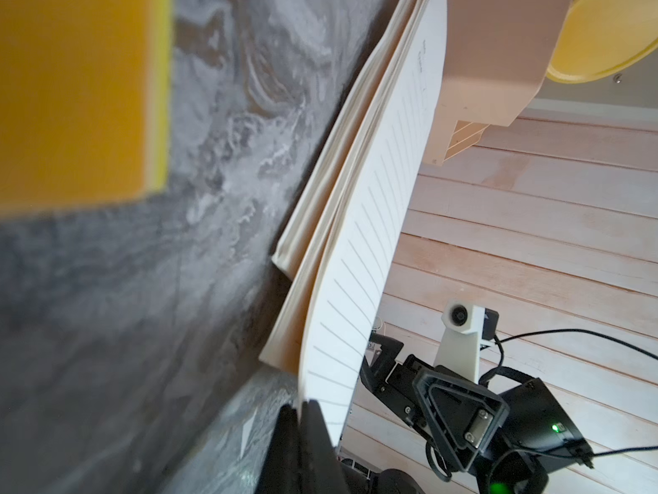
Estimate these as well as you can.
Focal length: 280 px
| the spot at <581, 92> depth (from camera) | 36.5 centimeters |
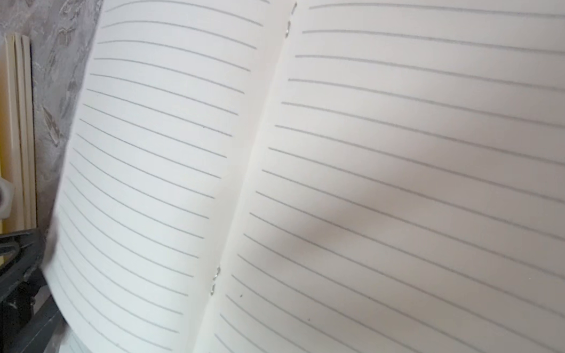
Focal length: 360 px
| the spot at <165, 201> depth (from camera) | 15.4 centimeters |
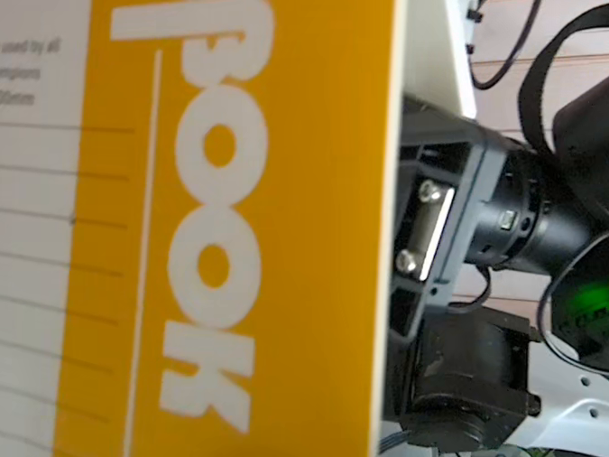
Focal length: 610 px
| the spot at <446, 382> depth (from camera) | 41.3 centimeters |
